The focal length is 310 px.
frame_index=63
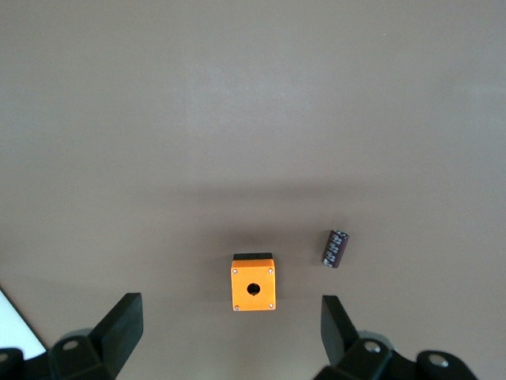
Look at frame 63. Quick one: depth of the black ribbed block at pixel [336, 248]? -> roughly 534 mm
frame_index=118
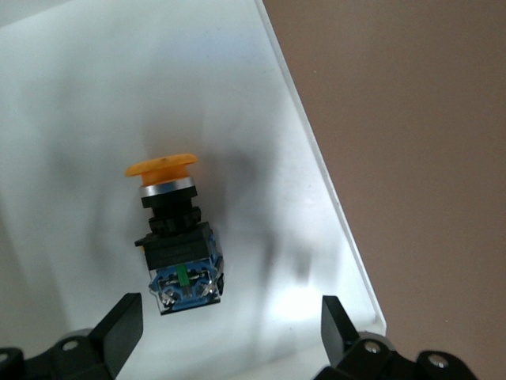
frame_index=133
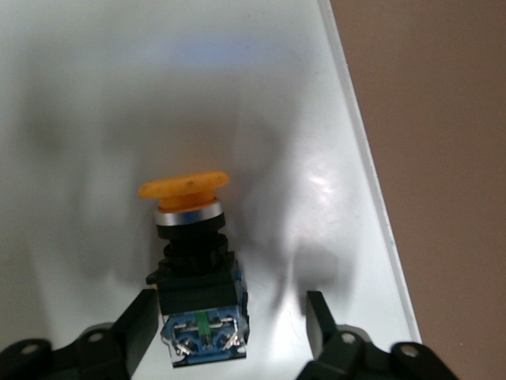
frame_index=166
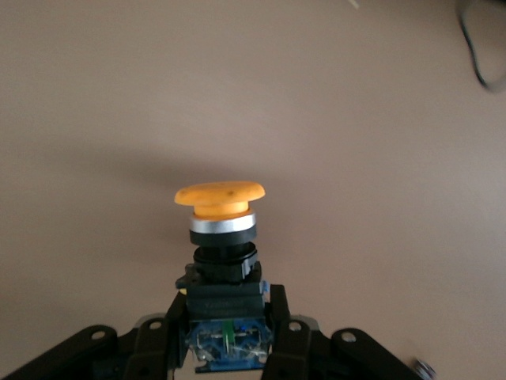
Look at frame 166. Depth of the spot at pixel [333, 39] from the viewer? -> roughly 386 mm
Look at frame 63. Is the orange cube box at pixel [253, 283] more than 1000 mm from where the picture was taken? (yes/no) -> no
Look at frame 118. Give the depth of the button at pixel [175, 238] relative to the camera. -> roughly 159 mm
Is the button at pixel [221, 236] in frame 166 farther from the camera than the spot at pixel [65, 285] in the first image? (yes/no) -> no
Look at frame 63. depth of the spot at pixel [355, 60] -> roughly 500 mm
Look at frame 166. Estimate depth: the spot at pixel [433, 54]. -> roughly 407 mm
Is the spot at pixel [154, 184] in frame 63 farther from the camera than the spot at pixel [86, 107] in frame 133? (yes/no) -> yes
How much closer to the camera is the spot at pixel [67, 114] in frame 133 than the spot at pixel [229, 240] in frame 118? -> 37 mm
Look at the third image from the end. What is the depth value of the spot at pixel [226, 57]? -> roughly 185 mm
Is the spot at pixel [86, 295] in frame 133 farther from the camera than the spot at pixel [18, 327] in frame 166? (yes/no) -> no
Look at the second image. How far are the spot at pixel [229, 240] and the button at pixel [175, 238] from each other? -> roughly 40 mm
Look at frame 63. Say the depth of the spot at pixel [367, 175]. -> roughly 534 mm
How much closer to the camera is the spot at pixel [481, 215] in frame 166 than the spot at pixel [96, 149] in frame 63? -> 69 mm
